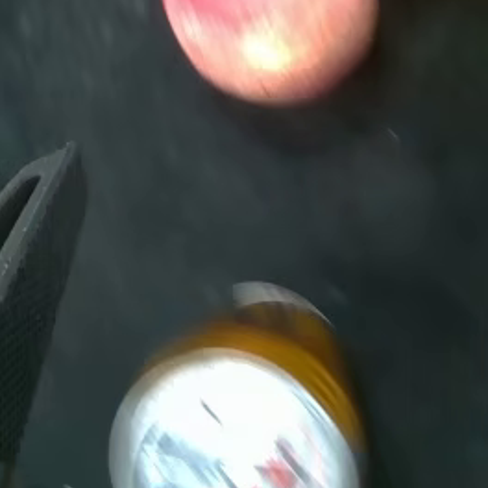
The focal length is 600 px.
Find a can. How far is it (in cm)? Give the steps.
Location: (235, 433)
Edge pixels: (124, 400), (353, 400)
Size in the image = 353 − 124 = 229 px
Actual size ≈ 6.3 cm
Depth = focal length × actual size ÷ size in the image = 600 × 6.3 ÷ 229 = 16.5 cm
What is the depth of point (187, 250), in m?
0.242
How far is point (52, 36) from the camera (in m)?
0.247
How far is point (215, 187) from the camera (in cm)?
24.0
